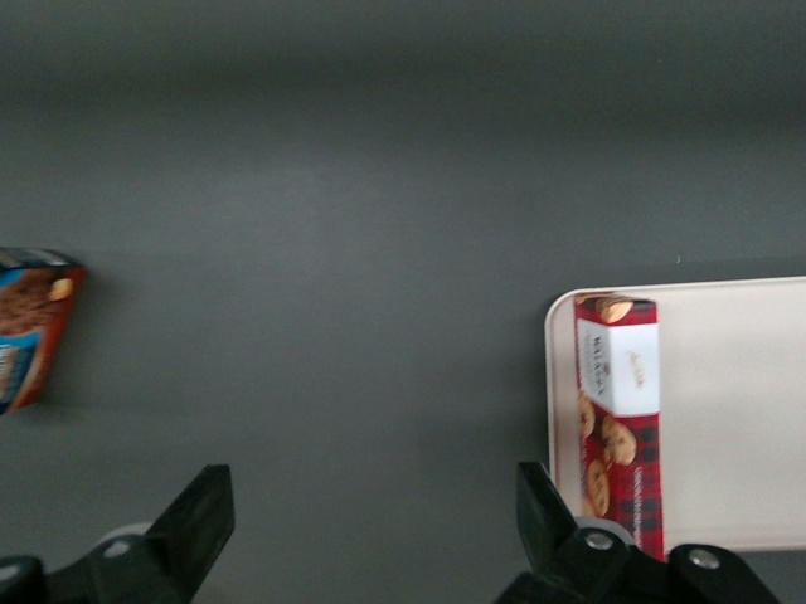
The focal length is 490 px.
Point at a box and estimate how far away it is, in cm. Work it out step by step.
Position in the image: (40, 279)
Opposite edges: (43, 249), (43, 385)
Size in the image = 385 - 249 = 136 px
Actual size ~ 13.5 cm
Distance = focal length * actual size / size in the image = 490 * 13.5 / 136 = 48.6 cm
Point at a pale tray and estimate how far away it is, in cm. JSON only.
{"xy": [732, 334], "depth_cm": 46.1}
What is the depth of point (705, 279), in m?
0.465
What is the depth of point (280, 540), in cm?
48.8
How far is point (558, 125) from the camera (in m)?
0.459
